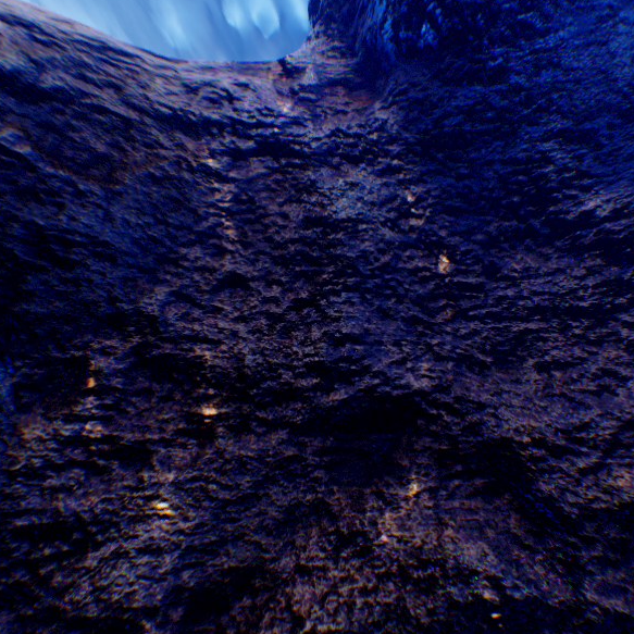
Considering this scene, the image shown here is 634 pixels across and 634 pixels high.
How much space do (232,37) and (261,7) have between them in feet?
6.11

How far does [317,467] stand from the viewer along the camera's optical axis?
191cm

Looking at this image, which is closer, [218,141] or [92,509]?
[92,509]

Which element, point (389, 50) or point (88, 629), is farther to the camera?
point (389, 50)

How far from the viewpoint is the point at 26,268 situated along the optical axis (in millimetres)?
1814

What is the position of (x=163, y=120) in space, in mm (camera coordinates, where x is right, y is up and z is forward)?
(-1002, 1285, 2298)

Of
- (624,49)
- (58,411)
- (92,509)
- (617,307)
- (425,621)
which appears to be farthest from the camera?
(624,49)

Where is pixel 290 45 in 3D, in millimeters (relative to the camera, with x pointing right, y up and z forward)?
(-700, 7290, 9477)

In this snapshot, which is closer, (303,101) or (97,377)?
(97,377)

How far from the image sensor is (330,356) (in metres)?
2.06

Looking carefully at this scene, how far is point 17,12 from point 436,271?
2917mm

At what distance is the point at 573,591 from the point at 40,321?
112 inches

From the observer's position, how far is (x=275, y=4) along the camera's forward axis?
8.96 m

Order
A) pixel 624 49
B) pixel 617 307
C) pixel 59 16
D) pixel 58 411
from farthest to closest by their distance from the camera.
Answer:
1. pixel 59 16
2. pixel 624 49
3. pixel 617 307
4. pixel 58 411

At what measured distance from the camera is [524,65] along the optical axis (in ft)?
7.51

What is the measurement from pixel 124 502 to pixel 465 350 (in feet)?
6.68

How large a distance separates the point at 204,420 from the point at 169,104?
6.81 feet

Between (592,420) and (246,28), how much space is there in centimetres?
1263

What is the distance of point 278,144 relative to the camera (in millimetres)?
2544

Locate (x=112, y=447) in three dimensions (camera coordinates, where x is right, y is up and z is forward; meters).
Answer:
(-1.06, -0.68, 1.80)

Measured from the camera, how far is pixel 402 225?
94.4 inches

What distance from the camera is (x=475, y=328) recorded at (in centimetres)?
216

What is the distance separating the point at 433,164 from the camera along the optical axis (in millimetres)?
2429
